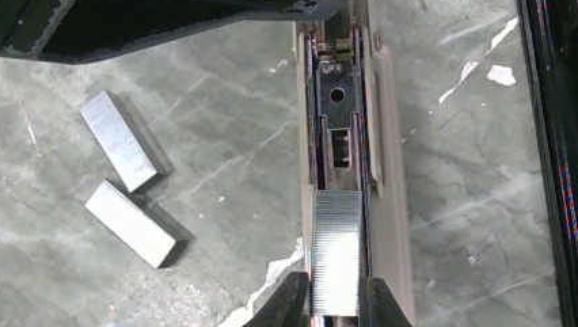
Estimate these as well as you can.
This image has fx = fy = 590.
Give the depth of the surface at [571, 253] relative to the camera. ~166 millimetres
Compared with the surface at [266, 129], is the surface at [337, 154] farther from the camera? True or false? false
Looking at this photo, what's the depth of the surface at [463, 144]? ~187 millimetres
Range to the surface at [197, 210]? ~208 millimetres
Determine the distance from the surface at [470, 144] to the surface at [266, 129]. ~68 millimetres
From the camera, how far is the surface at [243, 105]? ~208 millimetres
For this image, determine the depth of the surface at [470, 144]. ~186 millimetres
